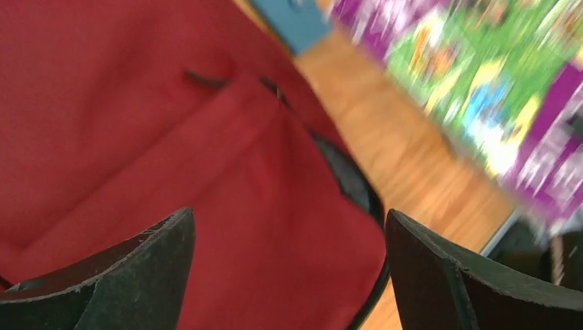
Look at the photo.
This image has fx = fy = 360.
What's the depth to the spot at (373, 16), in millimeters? ~220mm
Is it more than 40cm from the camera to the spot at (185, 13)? no
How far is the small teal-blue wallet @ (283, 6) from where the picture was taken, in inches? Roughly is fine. ~17in
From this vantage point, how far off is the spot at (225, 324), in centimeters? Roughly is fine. ~29cm
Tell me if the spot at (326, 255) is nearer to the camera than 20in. yes
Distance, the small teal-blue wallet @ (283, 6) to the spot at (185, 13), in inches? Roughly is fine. ~6in
